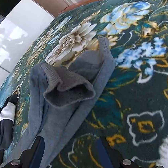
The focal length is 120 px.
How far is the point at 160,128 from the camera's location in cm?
12.4

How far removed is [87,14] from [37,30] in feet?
3.96

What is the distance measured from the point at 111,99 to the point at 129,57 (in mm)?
97

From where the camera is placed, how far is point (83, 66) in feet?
0.91

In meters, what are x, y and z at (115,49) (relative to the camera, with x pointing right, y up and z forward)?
(0.073, 0.081, 0.270)

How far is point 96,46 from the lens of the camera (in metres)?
0.33

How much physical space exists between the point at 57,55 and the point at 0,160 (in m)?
0.50

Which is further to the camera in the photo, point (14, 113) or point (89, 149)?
point (14, 113)

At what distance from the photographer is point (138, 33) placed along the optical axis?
248mm

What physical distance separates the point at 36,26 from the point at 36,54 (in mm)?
980

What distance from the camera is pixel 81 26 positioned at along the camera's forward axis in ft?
1.69

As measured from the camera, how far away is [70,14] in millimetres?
836

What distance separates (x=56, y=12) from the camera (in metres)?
2.92

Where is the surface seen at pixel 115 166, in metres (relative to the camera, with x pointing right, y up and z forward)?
(0.022, -0.053, 0.065)

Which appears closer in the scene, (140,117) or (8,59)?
(140,117)

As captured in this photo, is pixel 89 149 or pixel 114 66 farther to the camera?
pixel 114 66

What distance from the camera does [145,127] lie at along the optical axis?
138 millimetres
